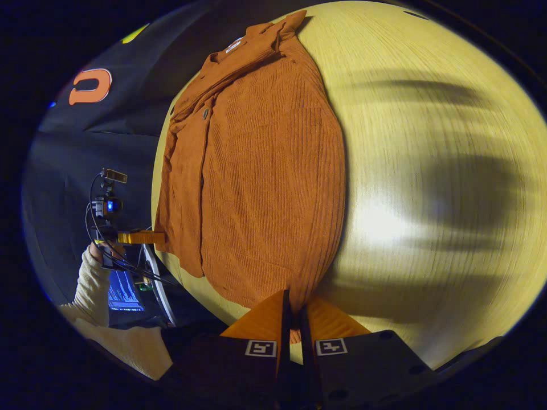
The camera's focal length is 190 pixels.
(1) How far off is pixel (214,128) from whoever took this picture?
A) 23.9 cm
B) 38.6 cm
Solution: A
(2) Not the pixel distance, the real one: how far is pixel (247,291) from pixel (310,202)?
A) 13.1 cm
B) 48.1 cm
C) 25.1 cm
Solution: A
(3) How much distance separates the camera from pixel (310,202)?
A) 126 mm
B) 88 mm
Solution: A
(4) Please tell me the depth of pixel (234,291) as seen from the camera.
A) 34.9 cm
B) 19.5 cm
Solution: B
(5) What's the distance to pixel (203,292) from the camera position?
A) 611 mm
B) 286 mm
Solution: B
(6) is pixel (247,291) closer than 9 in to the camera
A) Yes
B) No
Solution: A
